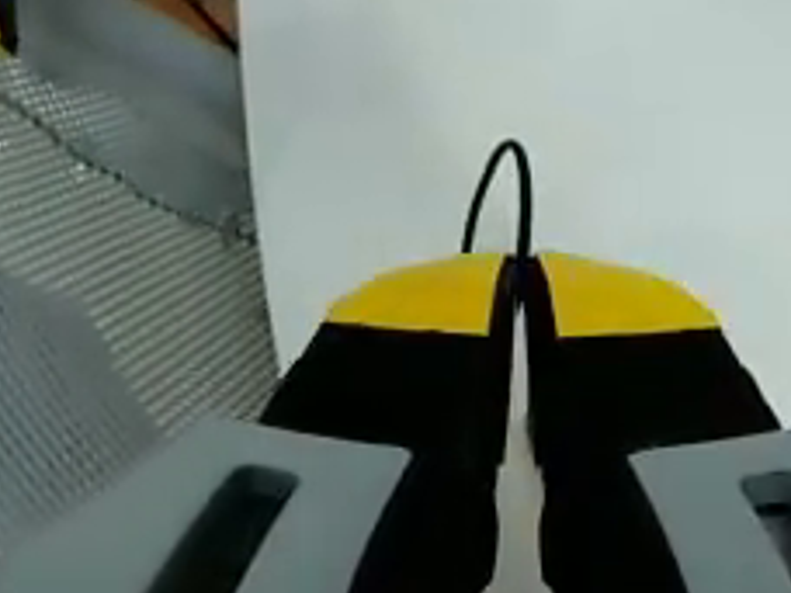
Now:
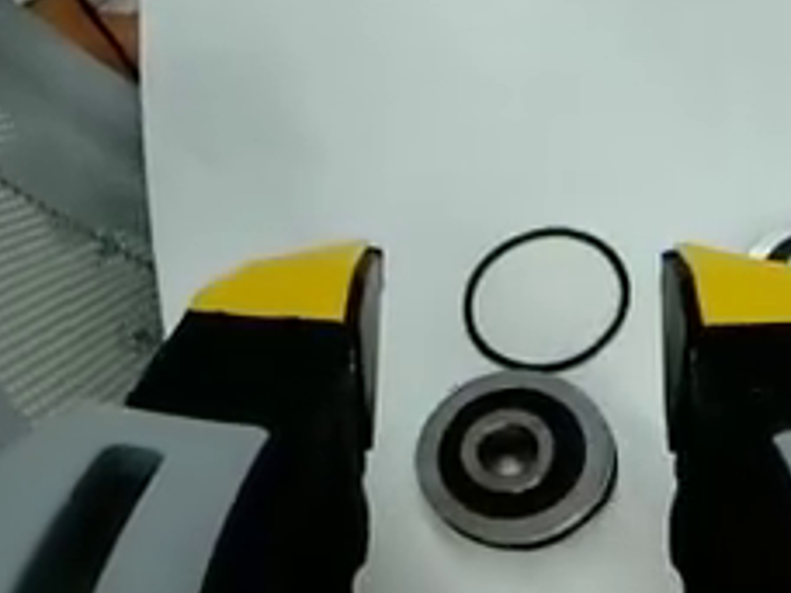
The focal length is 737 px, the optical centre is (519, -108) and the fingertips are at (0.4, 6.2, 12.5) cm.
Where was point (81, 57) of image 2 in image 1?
[190, 41]
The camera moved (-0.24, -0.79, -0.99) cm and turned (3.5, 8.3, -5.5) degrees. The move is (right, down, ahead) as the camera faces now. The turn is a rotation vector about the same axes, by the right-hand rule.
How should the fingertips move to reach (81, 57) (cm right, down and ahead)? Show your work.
Same point in image 1: (190, 41)
Lens distortion: too large to triangulate
Depth by eye ≈ 28.0 cm
Right of the camera ≈ -19.4 cm
Down from the camera ≈ 7.3 cm
From the fingertips = (right, down, depth) - fingertips = (-19.4, 7.3, 28.0) - (0.4, 6.2, 12.5) = (-19.8, 1.1, 15.5) cm
Between the fingers? no
